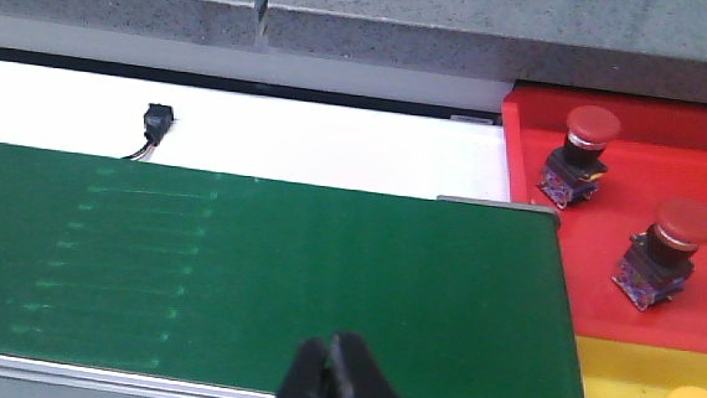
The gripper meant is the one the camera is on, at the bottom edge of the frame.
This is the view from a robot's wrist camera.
The lateral correction needed for the yellow tray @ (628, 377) is to the right.
Relative to the end effector, the red button @ (685, 220) falls on the right.
In this image, the depth of the yellow tray is roughly 389 mm.
Ignoring sideways offset, the red button @ (685, 220) is ahead of the fingertips along the gripper's pointing direction by 263 mm.
